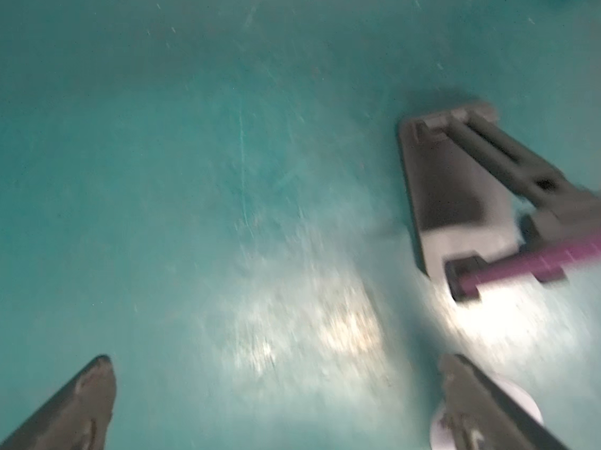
Let me know the depth of the point at (500, 49). Answer in centimeters. Format: JSON

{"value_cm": 25.9}

How far away does the point at (154, 247) sit from the point where this was shot? Answer in centimeters. Format: JSON

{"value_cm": 26.3}

Quick check: how far is the point at (195, 175) from the point at (526, 265)? Answer in centimeters. Format: JSON

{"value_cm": 20.3}

Depth of the point at (399, 318) from the viewer? Answer in centimeters. Format: JSON

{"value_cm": 28.9}

I'd like to know the distance between the point at (581, 31) and the point at (500, 49). Answer in centimeters. Format: JSON

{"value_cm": 6.1}

